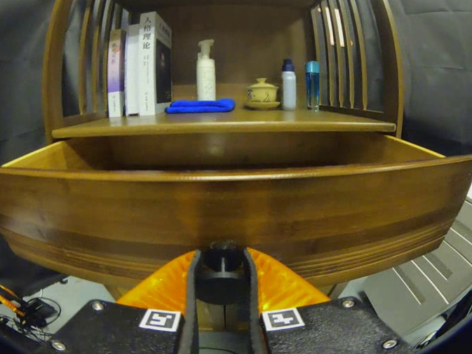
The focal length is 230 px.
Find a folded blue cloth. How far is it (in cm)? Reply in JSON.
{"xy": [200, 105], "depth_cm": 47.1}
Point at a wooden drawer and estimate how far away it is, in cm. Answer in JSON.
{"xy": [221, 207], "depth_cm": 13.9}
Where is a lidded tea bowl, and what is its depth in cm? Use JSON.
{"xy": [262, 94], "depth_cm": 49.0}
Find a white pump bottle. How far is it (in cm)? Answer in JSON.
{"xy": [205, 71], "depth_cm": 48.8}
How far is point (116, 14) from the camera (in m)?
0.433
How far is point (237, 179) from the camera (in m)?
0.133
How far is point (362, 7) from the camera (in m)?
0.635
